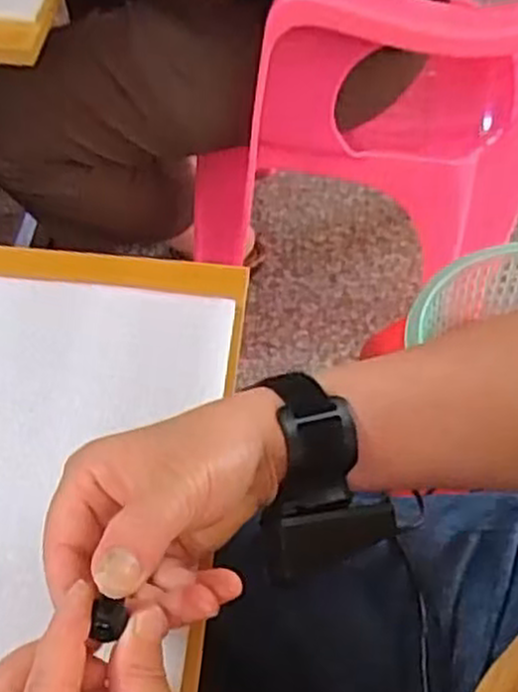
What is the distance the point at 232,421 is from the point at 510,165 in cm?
66.9

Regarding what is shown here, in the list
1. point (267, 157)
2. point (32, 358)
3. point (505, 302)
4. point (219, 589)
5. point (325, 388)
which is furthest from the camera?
point (267, 157)

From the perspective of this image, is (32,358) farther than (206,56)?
No

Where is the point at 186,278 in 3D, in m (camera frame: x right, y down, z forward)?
(-0.051, -0.042, 0.533)

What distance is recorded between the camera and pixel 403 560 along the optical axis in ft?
1.457

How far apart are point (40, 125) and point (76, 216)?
13.8cm

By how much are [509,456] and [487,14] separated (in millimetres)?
501

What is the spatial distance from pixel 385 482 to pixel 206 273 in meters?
0.202

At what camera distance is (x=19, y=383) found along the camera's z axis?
44.7 centimetres

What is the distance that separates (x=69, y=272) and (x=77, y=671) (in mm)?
308

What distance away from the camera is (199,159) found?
941mm

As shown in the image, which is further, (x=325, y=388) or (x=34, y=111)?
(x=34, y=111)

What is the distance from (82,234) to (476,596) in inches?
28.22

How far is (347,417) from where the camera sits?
38.0 centimetres

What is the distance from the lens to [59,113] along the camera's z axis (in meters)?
0.824

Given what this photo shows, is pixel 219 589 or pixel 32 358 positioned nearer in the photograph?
pixel 219 589

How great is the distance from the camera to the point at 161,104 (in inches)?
32.77

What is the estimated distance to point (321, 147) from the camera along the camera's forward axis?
900mm

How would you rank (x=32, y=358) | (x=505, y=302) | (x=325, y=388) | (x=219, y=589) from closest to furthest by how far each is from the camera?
1. (x=219, y=589)
2. (x=325, y=388)
3. (x=32, y=358)
4. (x=505, y=302)

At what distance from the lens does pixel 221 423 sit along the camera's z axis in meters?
0.357

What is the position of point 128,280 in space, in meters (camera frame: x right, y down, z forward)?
(-0.087, -0.041, 0.519)

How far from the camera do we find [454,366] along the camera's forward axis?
1.284 feet

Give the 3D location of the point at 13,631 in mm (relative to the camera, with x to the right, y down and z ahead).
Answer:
(-117, 136, 343)
